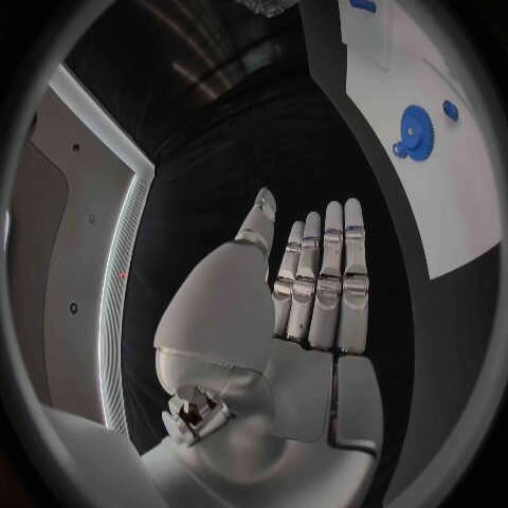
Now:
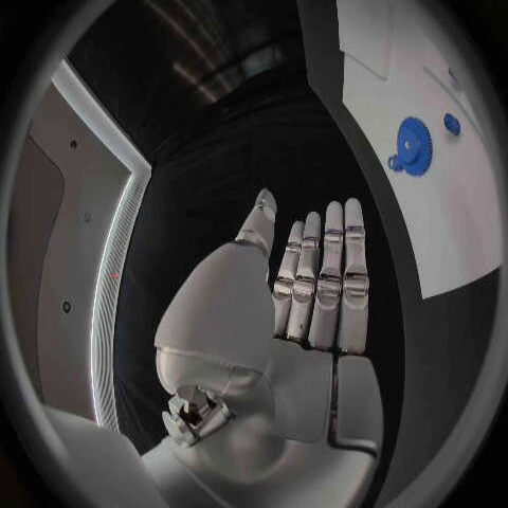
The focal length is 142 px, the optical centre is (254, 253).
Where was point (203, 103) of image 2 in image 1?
[204, 100]
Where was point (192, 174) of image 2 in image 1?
[195, 171]
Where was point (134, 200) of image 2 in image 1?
[139, 200]
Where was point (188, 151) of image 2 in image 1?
[191, 150]
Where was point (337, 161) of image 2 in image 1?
[340, 153]
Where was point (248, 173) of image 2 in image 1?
[251, 168]
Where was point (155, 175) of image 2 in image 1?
[158, 174]
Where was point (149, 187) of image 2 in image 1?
[153, 187]
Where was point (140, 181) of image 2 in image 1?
[143, 181]
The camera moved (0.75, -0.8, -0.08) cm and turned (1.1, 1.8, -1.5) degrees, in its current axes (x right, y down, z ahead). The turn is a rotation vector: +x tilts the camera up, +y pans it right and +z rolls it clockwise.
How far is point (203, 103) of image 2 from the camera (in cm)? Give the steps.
In image 1: (204, 100)
Lens distortion: too large to triangulate
Depth ~ 92.0 cm
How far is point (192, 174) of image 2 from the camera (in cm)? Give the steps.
In image 1: (195, 171)
Lens distortion: too large to triangulate
Depth ~ 98.9 cm
